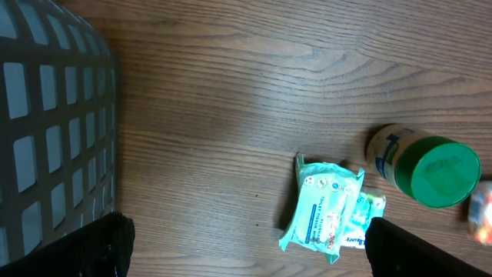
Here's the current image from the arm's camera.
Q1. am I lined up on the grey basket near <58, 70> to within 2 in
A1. Nope.

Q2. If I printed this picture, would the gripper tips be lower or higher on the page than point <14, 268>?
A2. In the picture, the gripper tips appear higher than point <14, 268>.

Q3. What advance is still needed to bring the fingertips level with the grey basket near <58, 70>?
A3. Along the tool axis, the grey basket near <58, 70> sits beyond the tool tip by 7.1 cm.

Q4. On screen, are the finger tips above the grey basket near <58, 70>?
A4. Nope.

